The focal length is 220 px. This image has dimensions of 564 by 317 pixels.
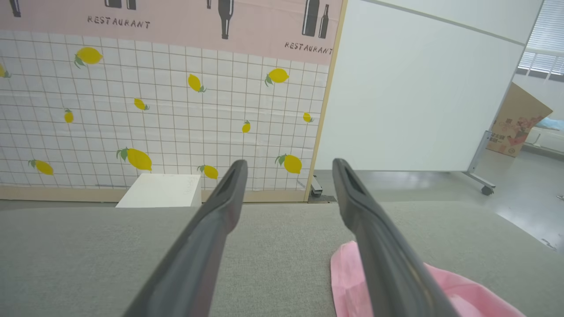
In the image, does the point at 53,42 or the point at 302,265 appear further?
the point at 53,42

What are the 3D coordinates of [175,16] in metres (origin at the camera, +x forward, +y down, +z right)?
(0.612, -0.388, -0.308)

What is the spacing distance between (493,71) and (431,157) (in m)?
0.533

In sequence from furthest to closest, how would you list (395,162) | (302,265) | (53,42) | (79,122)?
(395,162) > (79,122) > (53,42) > (302,265)

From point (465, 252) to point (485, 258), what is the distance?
1.20 inches

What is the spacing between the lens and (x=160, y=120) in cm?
72.6

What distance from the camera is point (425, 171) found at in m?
1.268

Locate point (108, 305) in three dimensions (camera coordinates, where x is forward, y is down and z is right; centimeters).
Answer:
(20.4, 15.9, -17.5)

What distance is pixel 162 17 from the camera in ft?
1.993

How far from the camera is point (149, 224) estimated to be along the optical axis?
31.7 centimetres

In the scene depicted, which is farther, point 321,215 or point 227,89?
point 227,89

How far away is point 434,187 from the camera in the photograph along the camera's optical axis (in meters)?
1.238

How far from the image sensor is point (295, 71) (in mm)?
742

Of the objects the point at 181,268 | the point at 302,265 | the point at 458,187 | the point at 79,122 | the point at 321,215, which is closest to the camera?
the point at 181,268

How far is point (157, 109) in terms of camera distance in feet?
2.327

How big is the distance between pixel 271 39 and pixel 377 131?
693 mm

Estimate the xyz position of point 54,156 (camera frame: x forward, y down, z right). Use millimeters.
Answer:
(710, 28, -789)

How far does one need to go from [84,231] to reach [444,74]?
1.368m

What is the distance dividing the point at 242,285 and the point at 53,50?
0.835 m

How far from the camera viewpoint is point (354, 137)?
3.467 ft

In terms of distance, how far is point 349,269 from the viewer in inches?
10.25

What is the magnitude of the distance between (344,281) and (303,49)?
68.2 centimetres

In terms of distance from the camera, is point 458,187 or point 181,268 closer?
point 181,268
